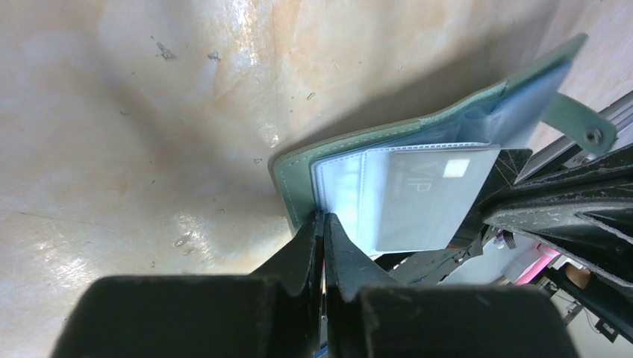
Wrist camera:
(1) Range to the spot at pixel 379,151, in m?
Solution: About 0.124 m.
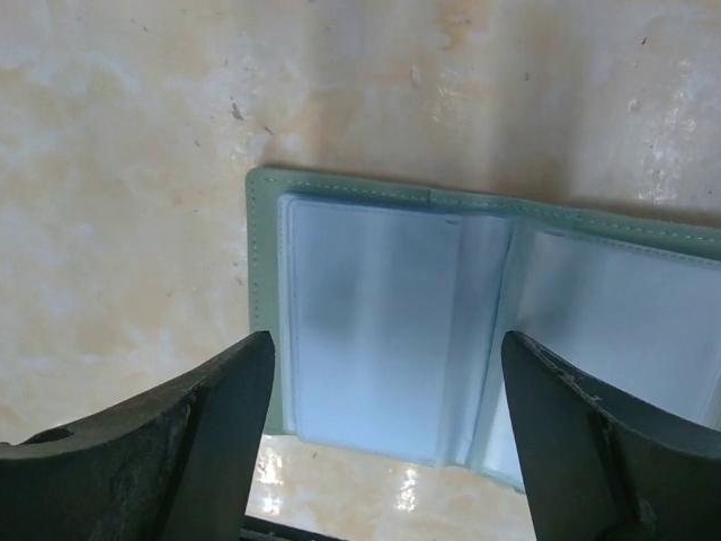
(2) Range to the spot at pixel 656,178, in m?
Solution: About 0.128 m.
